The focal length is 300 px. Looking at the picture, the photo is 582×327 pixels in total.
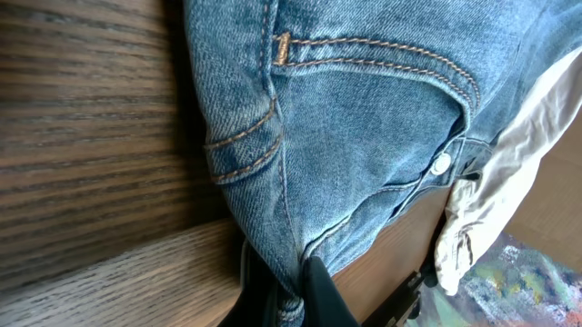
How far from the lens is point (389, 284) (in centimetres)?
37.9

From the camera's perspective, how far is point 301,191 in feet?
0.342

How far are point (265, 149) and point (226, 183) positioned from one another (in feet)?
0.045

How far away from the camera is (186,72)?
70 mm

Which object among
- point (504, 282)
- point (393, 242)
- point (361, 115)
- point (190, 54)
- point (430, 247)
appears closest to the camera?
point (190, 54)

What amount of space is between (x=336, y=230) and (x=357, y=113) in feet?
0.170

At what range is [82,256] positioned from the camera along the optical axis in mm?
71

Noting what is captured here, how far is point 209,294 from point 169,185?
56mm

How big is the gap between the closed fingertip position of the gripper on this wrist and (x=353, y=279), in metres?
0.174

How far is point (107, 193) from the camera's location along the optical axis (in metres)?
0.069

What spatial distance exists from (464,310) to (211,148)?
867 millimetres

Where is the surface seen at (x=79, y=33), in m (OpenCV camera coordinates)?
(-0.038, -0.024, 0.052)

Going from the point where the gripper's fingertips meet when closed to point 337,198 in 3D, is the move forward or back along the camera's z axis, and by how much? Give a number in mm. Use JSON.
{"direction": "forward", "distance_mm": 24}

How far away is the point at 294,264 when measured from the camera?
9.3 centimetres

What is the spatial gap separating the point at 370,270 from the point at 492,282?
67.8 cm

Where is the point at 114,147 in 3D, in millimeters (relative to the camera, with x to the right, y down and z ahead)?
(-39, -4, 65)

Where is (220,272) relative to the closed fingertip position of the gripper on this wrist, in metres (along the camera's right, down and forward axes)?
(-0.026, 0.008, 0.018)

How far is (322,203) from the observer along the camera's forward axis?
0.114 m

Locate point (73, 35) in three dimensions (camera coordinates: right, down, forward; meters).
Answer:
(-0.039, -0.023, 0.052)

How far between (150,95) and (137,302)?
0.064m

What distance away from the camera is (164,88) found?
0.221 feet

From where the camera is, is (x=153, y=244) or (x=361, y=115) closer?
(x=153, y=244)

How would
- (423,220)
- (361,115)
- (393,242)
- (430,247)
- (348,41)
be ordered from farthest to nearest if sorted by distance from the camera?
(430,247) → (423,220) → (393,242) → (361,115) → (348,41)

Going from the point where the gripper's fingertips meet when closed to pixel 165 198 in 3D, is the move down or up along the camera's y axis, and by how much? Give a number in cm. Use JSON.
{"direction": "up", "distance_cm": 2.4}

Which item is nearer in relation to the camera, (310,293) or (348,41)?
(310,293)

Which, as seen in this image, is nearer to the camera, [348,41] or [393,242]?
[348,41]

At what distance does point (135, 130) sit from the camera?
2.63 inches
